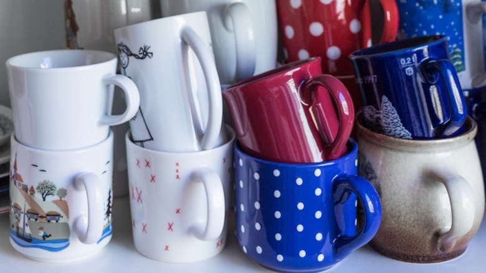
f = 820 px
> Please compare the beige stoneware mug at (x=424, y=193) and point (x=0, y=8) and say which is nearer to the camera. Answer in a sentence.
The beige stoneware mug at (x=424, y=193) is nearer the lens.
> Distance of the red mug at (x=292, y=114) from the lens? Tell me briefly.
60.6 cm, roughly.
> Camera-to-dark blue mug at (x=410, y=89) range? Tell me briefly.
About 62.1 cm.
